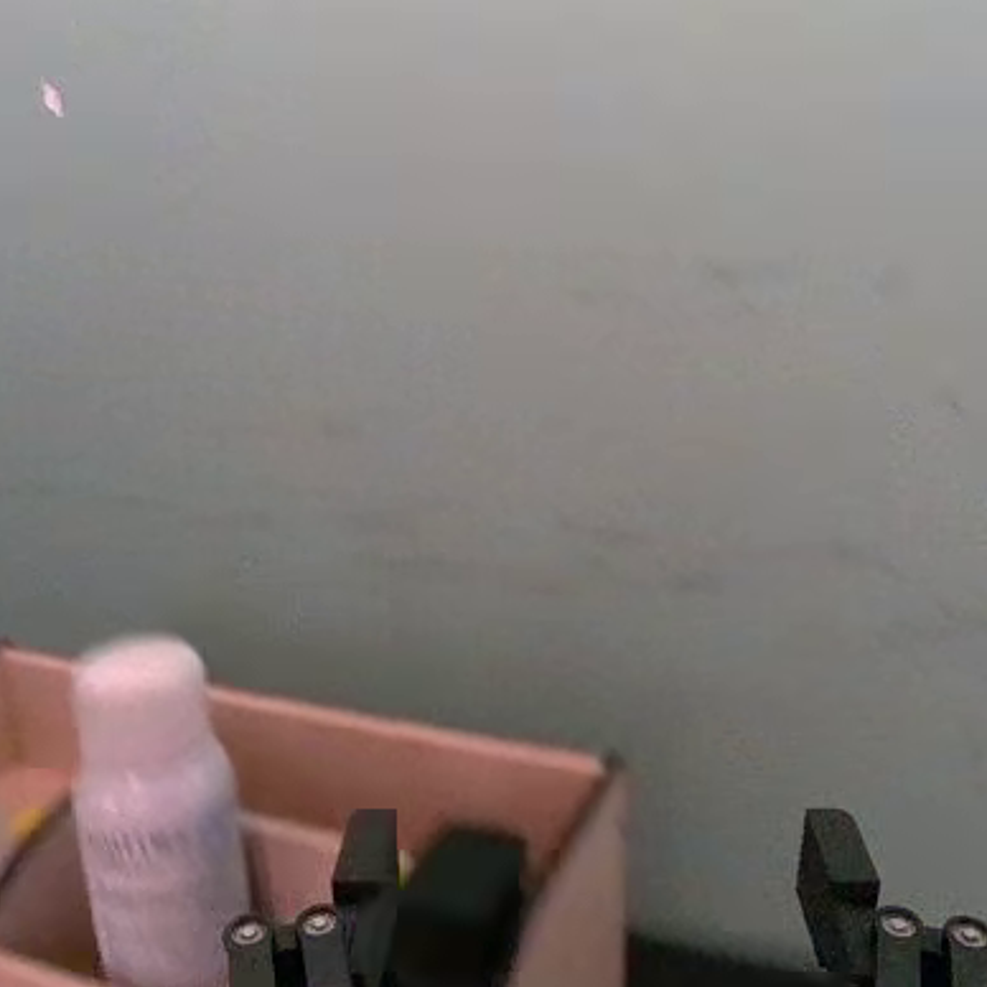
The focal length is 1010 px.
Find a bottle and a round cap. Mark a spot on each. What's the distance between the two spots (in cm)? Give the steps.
Bottle: at (156, 789), depth ≈ 27.5 cm
Round cap: at (138, 688), depth ≈ 26.9 cm
Gap in the image plane ≈ 2.9 cm
Depth gap = 27.5 - 26.9 = 0.6 cm
Distance = sqrt(gap in the image plane^2 + depth gap^2) = sqrt(2.9^2 + 0.6^2) = 3.0 cm
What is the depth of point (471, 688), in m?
0.455
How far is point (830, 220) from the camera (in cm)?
34.6
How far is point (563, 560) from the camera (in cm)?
42.1
